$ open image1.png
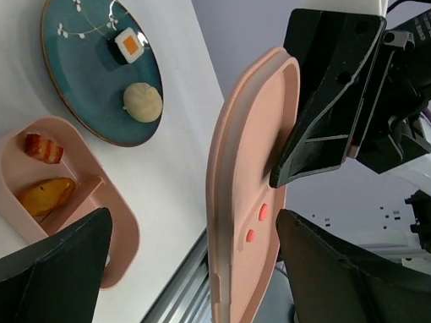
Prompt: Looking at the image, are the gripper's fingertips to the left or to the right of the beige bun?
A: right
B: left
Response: A

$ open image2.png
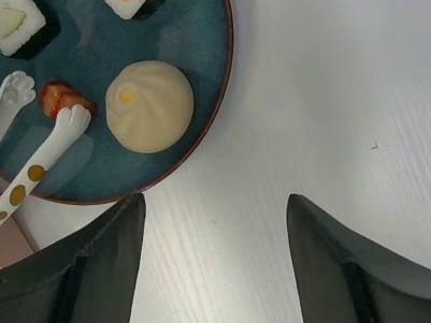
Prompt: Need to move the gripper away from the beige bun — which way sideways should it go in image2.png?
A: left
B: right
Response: B

